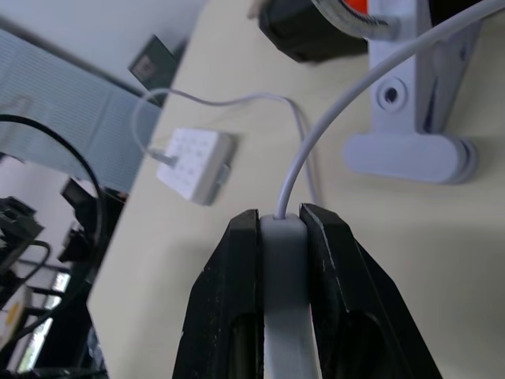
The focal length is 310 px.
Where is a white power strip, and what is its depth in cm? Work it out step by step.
Position in the image: (194, 166)
Edge pixels: (182, 196), (209, 130)
Span in the image = √((209 - 182)² + (196 - 130)²) = 71 px
Real span ≈ 8.2 cm
Depth = focal length · real span / span in the image = 310 · 8.2 / 71 = 35.8 cm
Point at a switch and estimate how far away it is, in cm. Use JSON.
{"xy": [282, 260], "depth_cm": 8.2}
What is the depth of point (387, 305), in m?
0.061
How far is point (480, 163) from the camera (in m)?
0.151
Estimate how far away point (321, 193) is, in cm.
22.7
